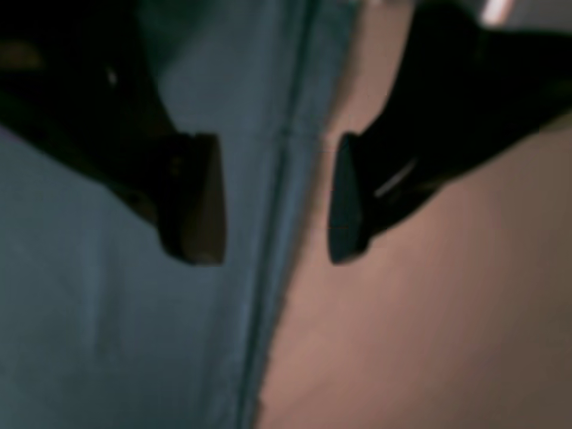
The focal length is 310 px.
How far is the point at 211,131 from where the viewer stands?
0.252 meters

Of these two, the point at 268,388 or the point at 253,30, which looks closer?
the point at 253,30

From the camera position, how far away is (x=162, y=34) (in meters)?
0.236

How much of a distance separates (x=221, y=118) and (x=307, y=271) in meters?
0.156

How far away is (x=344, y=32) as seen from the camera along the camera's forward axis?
0.230 m

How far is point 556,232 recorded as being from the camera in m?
0.268

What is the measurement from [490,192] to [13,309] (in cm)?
44.0

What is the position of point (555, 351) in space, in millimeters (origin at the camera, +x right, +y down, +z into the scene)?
(241, 123, 298)

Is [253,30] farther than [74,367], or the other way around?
[74,367]

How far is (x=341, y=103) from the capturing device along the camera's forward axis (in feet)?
0.798

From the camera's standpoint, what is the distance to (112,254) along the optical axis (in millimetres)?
284

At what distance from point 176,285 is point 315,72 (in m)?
0.224

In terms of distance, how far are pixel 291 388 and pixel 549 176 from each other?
0.286 m

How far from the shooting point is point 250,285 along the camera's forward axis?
0.938 feet

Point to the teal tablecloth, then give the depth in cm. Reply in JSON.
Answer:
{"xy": [40, 267], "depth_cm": 28.9}

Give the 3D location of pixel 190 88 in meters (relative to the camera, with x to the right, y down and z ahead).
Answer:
(-0.077, -0.101, 0.245)

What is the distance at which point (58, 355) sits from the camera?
1.023ft

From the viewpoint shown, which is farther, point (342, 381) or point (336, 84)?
point (342, 381)
